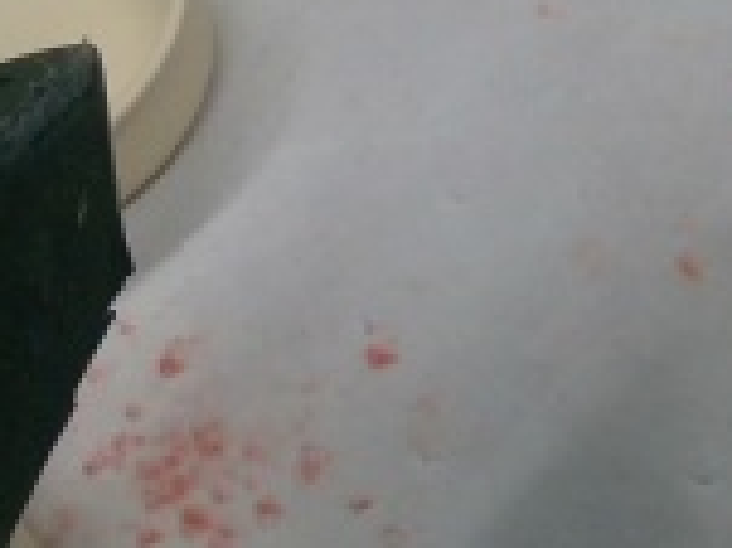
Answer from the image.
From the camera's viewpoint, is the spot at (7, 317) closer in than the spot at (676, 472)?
Yes.
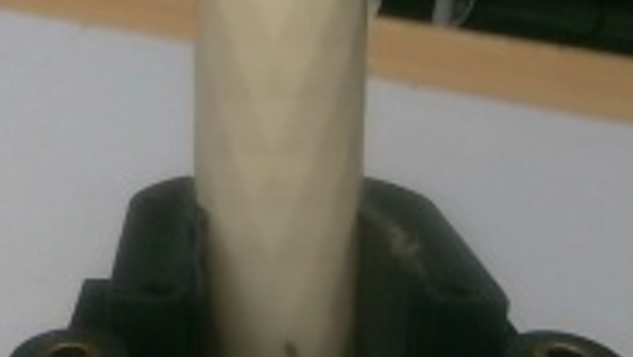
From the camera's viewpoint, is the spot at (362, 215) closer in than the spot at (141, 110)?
Yes.
